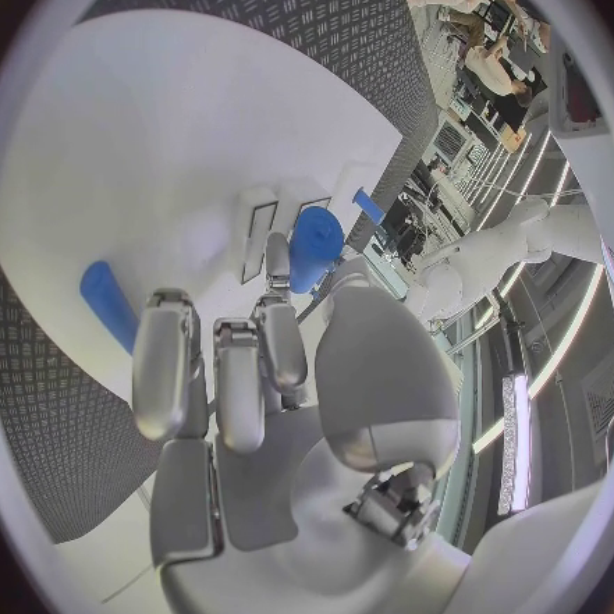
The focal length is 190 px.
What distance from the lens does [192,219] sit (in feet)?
0.258

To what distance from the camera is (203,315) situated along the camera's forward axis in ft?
0.444

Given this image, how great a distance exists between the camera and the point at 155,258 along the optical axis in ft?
0.238

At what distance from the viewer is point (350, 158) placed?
0.156m

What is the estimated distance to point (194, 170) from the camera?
0.208 ft

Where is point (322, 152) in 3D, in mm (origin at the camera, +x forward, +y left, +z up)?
(121, -11, 93)

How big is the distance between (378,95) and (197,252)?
0.180 meters

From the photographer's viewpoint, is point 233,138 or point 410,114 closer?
point 233,138

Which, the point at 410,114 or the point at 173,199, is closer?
the point at 173,199

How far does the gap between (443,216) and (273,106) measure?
0.827 meters

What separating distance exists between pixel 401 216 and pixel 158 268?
178.5 centimetres

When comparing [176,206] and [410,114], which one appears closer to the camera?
[176,206]

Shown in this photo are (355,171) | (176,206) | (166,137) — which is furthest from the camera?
(355,171)

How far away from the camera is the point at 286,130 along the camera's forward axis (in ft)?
0.280

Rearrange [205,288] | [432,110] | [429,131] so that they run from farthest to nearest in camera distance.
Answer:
[429,131]
[432,110]
[205,288]

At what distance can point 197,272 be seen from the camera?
0.102 meters

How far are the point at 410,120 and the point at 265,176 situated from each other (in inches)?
10.51

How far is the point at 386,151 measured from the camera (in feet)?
0.689

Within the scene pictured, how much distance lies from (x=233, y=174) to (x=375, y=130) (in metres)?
0.161

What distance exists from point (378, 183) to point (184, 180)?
1.004 feet

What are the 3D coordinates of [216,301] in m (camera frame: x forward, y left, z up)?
(0.138, 0.072, 0.003)

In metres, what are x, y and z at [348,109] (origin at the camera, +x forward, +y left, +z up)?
(0.106, -0.031, 0.118)

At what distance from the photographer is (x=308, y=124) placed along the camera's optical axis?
9.3cm
